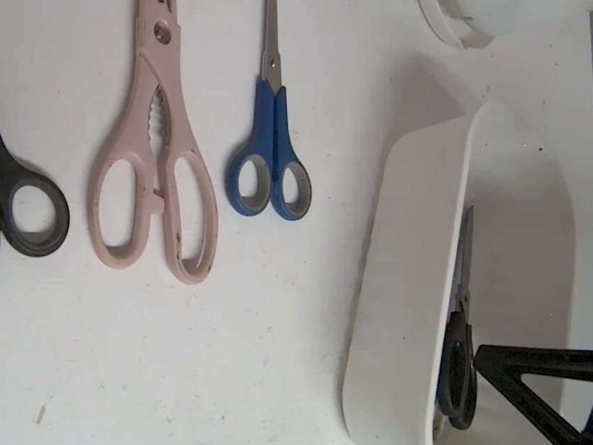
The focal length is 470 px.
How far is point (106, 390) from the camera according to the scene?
217mm

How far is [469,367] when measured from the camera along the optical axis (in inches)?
15.47

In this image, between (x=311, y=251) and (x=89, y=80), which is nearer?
(x=89, y=80)

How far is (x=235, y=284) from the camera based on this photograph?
28.0 centimetres

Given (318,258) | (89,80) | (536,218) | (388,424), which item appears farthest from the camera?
(536,218)

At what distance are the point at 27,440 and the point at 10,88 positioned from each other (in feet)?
0.48

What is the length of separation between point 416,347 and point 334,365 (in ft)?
0.19

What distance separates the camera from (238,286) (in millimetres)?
281

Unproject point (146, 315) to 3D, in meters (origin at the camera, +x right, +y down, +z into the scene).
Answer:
(-0.076, 0.045, 0.235)

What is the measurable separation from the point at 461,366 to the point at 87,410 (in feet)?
0.89

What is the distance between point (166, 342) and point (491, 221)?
1.025ft

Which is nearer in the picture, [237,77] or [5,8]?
[5,8]

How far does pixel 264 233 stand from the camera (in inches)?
11.74

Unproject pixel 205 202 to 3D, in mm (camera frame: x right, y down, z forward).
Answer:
(-50, -11, 260)

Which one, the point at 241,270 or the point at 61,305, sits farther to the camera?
the point at 241,270

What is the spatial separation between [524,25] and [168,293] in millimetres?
349

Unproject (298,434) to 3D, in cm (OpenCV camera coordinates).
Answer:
(-0.2, 12.2, 31.2)

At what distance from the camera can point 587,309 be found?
0.65 m

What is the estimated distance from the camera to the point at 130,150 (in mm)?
224

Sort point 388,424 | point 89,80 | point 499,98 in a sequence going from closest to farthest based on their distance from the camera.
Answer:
point 89,80, point 388,424, point 499,98

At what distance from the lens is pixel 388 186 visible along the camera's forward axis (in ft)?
1.23

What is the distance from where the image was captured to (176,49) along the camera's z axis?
0.24m

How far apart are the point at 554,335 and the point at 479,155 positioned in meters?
0.13
